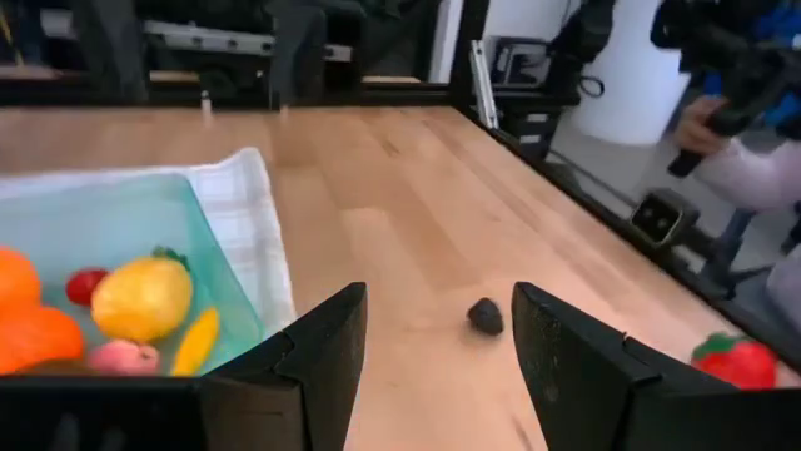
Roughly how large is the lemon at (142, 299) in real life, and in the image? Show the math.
True size ≈ 4.9 cm
Endpoints: (142, 258), (142, 342)
Size in the image = 342 - 258 = 84 px
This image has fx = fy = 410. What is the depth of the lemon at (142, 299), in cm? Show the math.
Depth = focal length × true size / size in the image = 410 × 4.9 / 84 = 23.9 cm
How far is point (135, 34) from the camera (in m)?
0.221
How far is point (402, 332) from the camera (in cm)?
28.5
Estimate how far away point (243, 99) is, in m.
0.607
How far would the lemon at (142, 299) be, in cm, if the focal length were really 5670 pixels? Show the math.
Depth = focal length × true size / size in the image = 5670 × 4.9 / 84 = 330.8 cm
